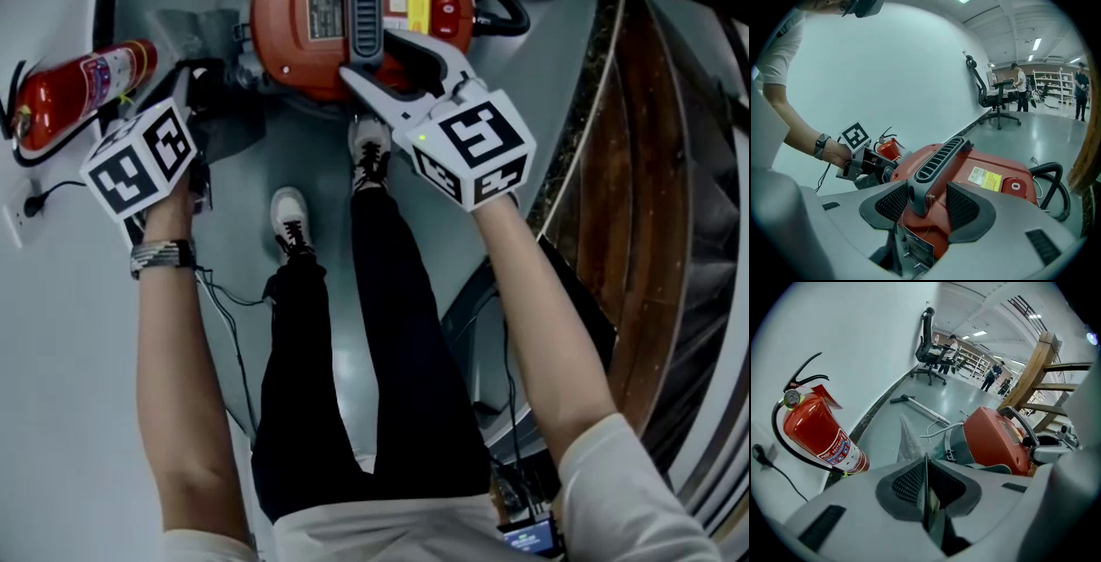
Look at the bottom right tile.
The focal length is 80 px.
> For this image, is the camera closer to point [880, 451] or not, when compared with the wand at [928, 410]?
yes
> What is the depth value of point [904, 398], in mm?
Close to 760 millimetres.
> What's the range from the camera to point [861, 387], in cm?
Its depth is about 37.7 centimetres.
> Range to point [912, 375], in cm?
Roughly 136.9 centimetres from the viewpoint.
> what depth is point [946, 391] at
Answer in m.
1.335 metres from the camera.
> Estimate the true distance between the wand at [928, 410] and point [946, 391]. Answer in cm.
Roughly 81.4 centimetres in a straight line.
